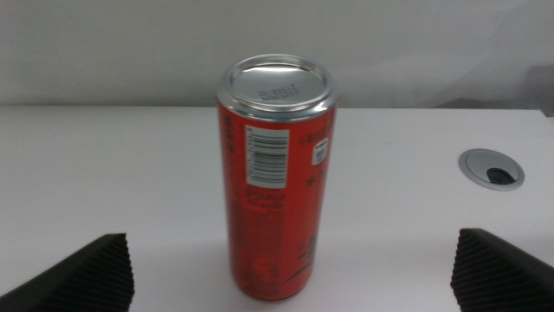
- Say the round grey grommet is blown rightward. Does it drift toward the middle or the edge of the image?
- The edge.
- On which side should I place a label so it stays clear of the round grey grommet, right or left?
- Left.
